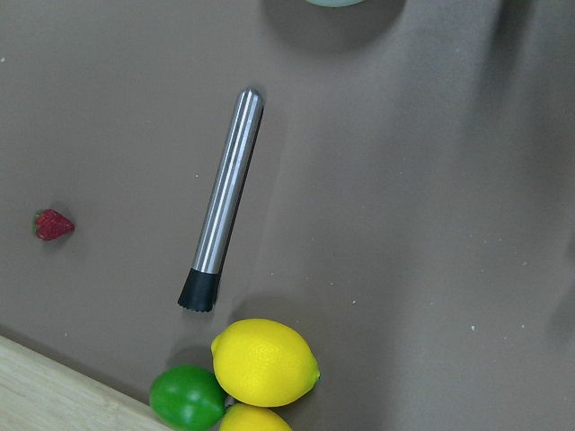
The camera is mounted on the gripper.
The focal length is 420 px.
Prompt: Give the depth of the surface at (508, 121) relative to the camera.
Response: approx. 13.4 in

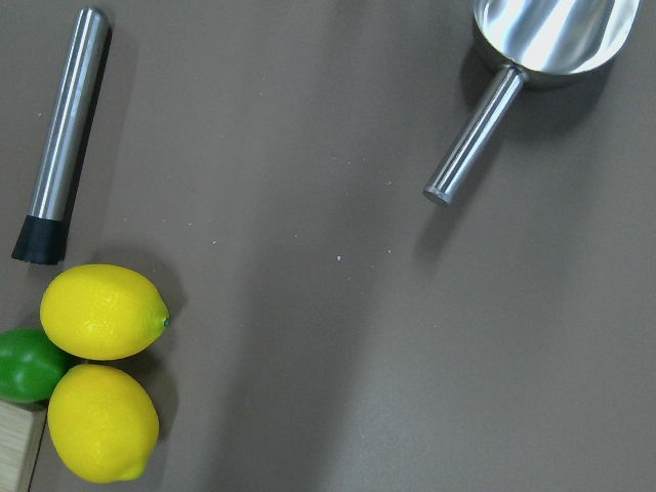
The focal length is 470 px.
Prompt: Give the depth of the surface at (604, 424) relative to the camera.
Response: approx. 12.3 in

